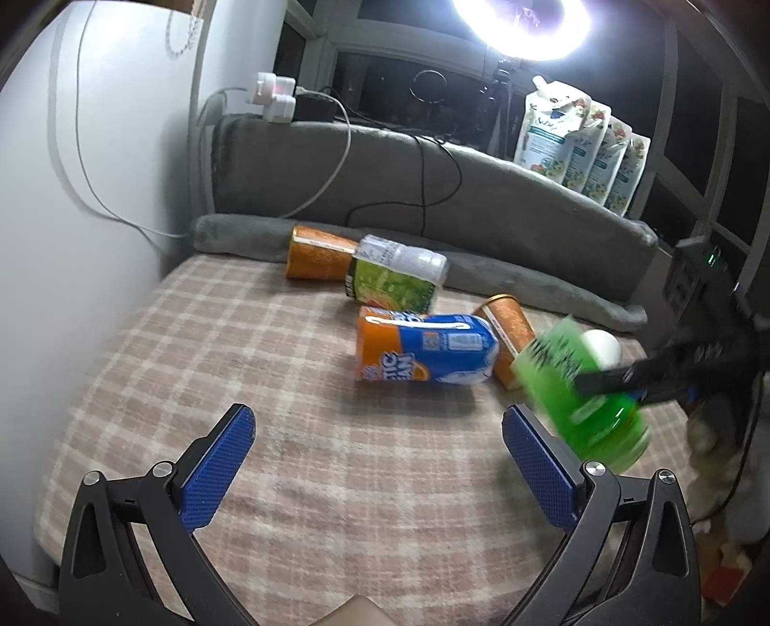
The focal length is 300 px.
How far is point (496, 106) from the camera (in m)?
0.362
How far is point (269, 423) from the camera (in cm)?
20.5
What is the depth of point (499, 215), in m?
0.398
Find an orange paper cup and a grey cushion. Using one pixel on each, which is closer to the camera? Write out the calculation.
Orange paper cup: pixel (319, 255), depth ≈ 33.4 cm
Grey cushion: pixel (509, 214), depth ≈ 39.5 cm
Depths: 33.4 < 39.5
Answer: orange paper cup
